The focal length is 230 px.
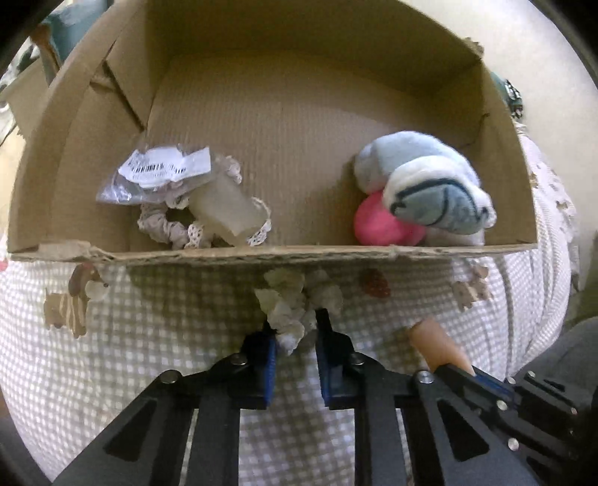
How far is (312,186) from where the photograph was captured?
0.151 metres

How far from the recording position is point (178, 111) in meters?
0.131

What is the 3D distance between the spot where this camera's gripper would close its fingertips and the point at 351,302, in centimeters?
3.6

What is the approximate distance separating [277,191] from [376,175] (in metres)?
0.064

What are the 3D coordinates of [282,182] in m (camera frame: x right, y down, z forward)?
(-0.009, -0.047, 0.146)

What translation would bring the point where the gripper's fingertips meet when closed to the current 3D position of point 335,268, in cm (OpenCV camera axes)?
(2.5, -2.5, 1.6)

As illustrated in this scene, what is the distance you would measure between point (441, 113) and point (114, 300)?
0.316 meters

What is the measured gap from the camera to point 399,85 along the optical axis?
174 millimetres

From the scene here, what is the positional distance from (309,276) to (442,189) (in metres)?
0.084

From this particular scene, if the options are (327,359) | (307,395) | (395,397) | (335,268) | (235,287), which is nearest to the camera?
(395,397)

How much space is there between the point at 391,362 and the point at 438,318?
0.176ft

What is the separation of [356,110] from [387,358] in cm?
19.5

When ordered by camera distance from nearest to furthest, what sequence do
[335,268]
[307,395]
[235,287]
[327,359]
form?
[327,359], [307,395], [235,287], [335,268]

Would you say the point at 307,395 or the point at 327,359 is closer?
the point at 327,359

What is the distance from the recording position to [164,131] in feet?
0.421

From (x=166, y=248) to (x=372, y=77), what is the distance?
23.5 centimetres

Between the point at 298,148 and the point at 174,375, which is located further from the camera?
the point at 298,148

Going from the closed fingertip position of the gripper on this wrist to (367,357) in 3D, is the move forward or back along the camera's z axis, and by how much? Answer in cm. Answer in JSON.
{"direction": "back", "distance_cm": 5.1}

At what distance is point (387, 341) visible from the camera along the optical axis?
0.130 m

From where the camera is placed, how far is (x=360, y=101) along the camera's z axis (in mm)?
169

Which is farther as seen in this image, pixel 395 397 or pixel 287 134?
pixel 287 134

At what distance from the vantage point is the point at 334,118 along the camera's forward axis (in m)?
0.161

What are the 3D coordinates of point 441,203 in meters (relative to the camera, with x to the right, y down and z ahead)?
(0.065, -0.023, 0.086)

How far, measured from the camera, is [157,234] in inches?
4.47

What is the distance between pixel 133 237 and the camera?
0.379 feet

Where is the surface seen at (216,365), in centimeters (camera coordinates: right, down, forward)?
(-3.0, 4.2, 7.6)

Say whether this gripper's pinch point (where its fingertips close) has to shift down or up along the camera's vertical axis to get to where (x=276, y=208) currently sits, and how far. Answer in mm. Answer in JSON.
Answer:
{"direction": "up", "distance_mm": 63}
